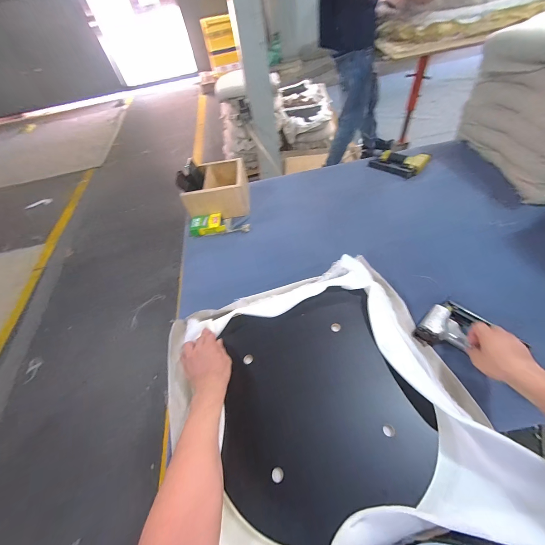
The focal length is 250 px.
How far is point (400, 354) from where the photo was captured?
1.796ft

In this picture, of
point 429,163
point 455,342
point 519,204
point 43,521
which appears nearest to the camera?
point 455,342

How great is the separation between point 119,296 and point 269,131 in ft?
5.794

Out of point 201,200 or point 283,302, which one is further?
point 201,200

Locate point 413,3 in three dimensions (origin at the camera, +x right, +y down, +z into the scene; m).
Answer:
(0.571, -1.088, 1.026)

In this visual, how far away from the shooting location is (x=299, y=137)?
220.0 cm

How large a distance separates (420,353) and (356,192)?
0.650 m

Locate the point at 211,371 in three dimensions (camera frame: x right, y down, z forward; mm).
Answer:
(-121, 196, 502)

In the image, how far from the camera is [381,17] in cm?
115.9

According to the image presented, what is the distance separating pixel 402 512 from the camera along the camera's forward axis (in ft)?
1.302

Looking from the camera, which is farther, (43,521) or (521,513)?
(43,521)

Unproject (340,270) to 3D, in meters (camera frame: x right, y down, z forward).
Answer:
(0.187, -0.006, 0.697)

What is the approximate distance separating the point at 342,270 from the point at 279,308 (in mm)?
205

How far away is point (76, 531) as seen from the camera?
1180mm

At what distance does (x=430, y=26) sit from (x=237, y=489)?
1.736m

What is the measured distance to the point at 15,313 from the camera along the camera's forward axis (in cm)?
192.3

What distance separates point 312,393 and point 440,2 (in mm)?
1542

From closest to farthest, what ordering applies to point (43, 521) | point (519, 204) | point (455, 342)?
point (455, 342), point (519, 204), point (43, 521)

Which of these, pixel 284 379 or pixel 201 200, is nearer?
pixel 284 379

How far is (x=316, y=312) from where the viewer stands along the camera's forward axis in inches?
25.16

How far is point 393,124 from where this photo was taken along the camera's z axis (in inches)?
66.19

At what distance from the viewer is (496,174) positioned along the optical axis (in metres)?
0.944

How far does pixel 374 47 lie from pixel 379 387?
1481 millimetres
